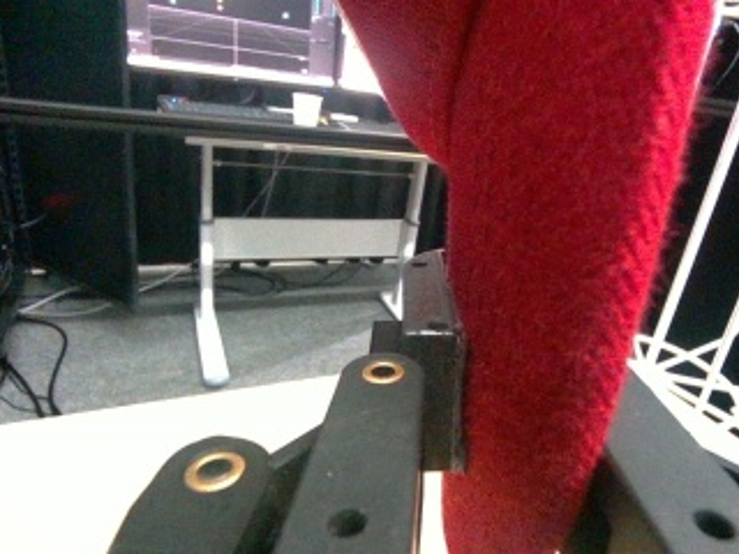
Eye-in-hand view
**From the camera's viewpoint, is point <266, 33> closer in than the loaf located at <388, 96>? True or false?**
no loaf visible

**How much distance separates the camera from the red cloth located at <569, 252>?**
0.2 feet

